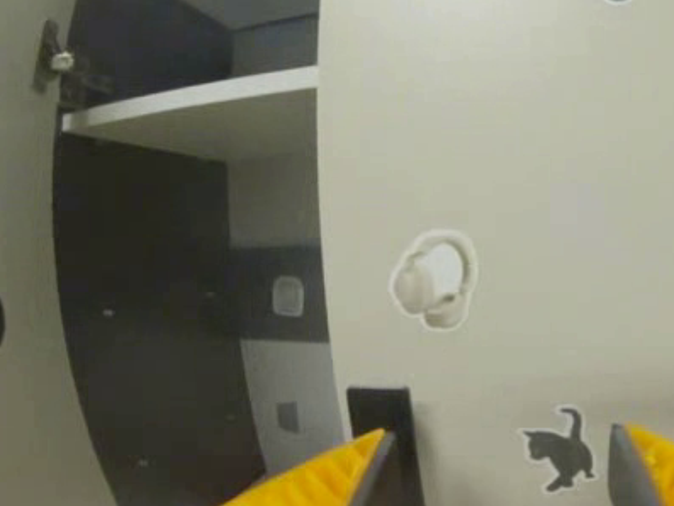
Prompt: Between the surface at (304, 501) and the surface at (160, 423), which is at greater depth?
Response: The surface at (160, 423).

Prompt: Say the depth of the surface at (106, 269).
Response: 439 millimetres.

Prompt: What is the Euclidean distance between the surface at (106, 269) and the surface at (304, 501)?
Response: 377 millimetres.

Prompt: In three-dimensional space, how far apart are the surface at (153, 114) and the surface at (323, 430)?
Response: 438 millimetres.

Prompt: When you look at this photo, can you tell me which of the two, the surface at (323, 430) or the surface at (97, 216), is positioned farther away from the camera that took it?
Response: The surface at (323, 430).

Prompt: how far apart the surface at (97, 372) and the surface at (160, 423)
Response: 102 millimetres.

